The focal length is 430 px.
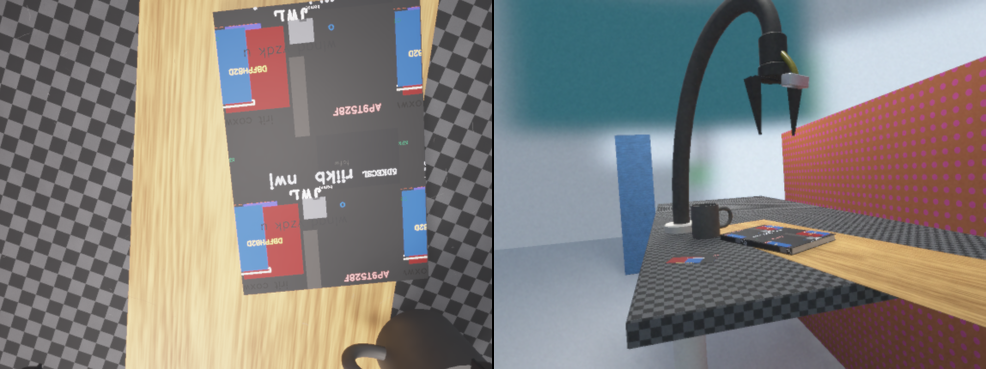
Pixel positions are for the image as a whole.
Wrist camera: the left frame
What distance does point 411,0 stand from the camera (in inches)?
11.15

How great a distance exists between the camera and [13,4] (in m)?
0.301

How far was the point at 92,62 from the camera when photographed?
30.7 cm

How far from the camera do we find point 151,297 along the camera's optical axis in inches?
13.22

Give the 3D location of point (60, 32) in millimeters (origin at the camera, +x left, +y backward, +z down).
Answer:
(130, -303, -107)

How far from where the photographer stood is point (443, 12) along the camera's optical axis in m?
0.297

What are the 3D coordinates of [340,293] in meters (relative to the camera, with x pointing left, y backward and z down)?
(-0.074, -0.333, 0.085)

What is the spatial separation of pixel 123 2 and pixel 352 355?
0.294 metres

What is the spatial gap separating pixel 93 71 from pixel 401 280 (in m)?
0.271

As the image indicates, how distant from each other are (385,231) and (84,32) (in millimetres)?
257

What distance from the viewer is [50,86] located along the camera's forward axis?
1.017ft

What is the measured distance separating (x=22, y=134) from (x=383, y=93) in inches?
10.25

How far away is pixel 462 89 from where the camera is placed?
1.001 ft

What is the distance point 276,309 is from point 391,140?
155 millimetres

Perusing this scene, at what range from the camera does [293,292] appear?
13.11 inches

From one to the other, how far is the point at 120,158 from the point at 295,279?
15.7cm

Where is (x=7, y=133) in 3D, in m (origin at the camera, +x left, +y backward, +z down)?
(0.174, -0.316, -0.037)

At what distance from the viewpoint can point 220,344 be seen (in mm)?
342
